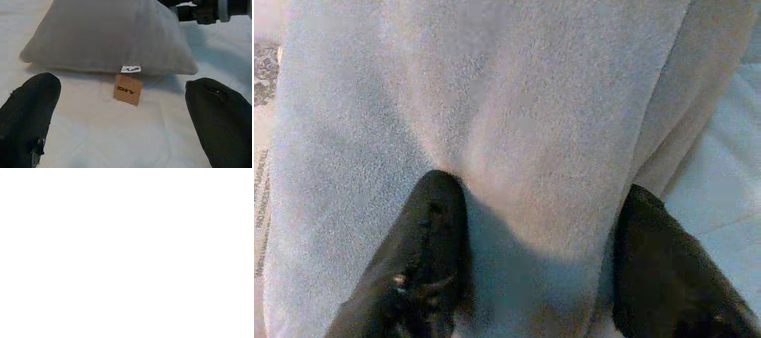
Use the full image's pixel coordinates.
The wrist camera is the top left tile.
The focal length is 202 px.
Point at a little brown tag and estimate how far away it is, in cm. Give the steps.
Location: (127, 90)
Opposite edges: (114, 86), (140, 91)
Span in the image = √((140 - 114)² + (91 - 86)²) = 26 px
Physical span ≈ 4.1 cm
Distance = focal length · physical span / span in the image = 202 · 4.1 / 26 = 31.9 cm
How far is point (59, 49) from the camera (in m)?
0.304
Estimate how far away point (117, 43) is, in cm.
27.9
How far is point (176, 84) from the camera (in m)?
0.340
